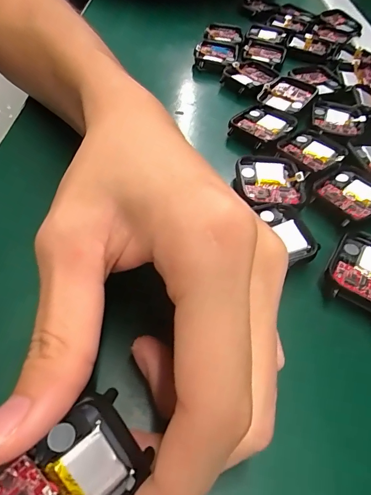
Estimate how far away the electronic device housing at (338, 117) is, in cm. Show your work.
Endpoints: (311, 113), (364, 126)
Real size ≈ 4.1 cm
Size in pixels = √((364 − 311)² + (126 − 113)²) = 55 px
Focal length ≈ 350 px
Distance from the camera = focal length × real size ÷ size in pixels = 350 × 4.1 ÷ 55 = 26.1 cm
